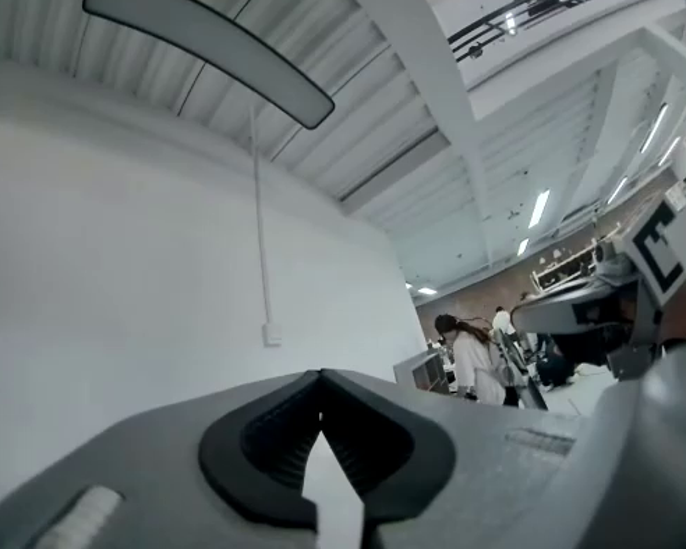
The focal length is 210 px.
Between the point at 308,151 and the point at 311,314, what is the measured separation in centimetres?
121.6

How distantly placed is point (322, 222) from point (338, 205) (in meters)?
0.485

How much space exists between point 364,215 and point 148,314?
211.4cm

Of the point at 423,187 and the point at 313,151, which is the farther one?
the point at 423,187

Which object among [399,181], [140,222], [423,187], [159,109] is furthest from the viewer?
[423,187]

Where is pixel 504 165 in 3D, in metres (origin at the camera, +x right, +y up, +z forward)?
(1.915, 1.249, 1.993)

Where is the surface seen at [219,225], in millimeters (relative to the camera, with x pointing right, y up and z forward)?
(-574, 232, 866)

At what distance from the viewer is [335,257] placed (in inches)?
60.96

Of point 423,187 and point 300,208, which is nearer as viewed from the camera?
point 300,208

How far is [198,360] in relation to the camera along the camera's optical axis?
0.581 m

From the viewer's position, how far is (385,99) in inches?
46.13

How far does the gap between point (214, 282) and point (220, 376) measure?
0.366 meters

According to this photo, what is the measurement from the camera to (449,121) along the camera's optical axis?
119.8 centimetres

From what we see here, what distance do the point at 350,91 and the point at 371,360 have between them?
1.760m

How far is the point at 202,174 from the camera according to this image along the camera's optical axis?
886 millimetres

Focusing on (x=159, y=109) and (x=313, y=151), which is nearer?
(x=159, y=109)

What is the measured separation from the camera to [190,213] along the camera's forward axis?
2.498ft

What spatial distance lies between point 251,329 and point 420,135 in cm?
186.2

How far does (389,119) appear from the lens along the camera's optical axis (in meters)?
1.324

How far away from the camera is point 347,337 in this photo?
49.47 inches

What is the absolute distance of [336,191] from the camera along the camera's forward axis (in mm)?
1937

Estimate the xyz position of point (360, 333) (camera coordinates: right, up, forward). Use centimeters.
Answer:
(11.8, -39.4, 137.3)

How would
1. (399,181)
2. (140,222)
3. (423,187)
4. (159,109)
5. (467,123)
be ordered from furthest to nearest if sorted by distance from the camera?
(423,187) > (399,181) > (467,123) > (159,109) > (140,222)
